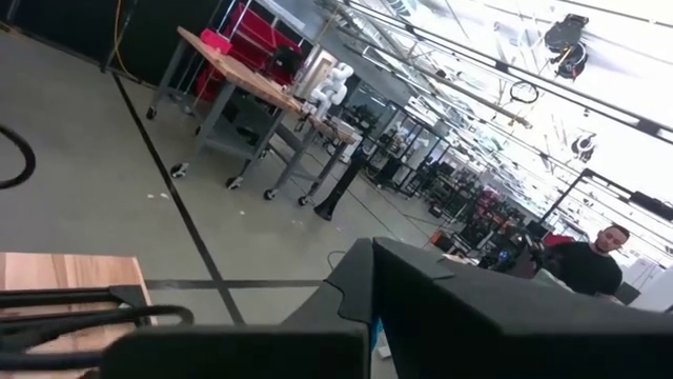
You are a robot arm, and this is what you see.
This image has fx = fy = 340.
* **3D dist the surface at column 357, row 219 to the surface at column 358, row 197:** 939 millimetres.
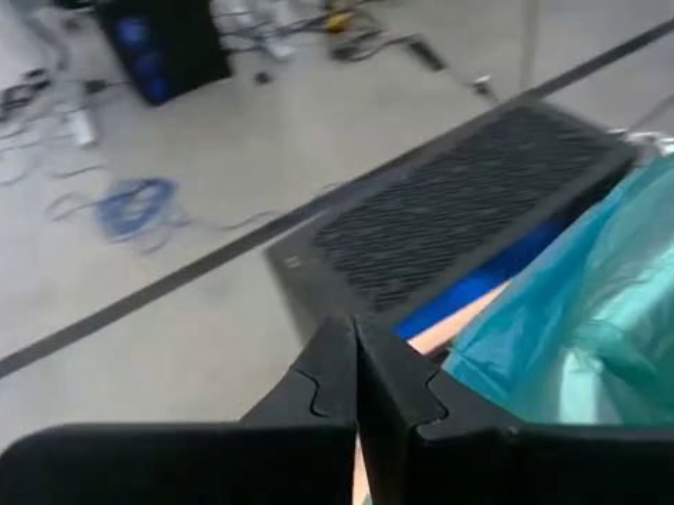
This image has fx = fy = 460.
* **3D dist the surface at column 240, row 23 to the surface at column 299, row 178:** 1145 millimetres.
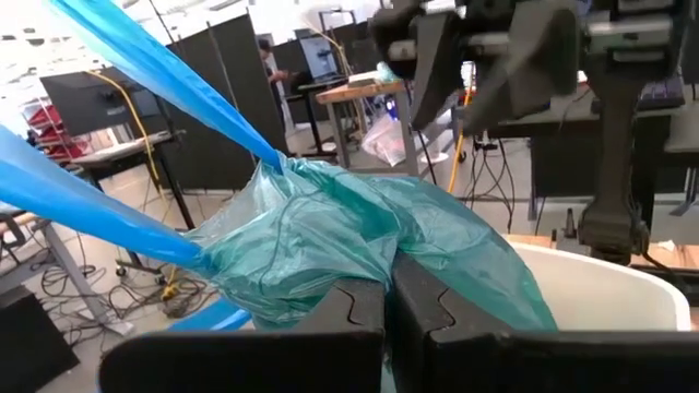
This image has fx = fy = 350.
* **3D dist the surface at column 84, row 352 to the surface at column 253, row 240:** 2563 millimetres.
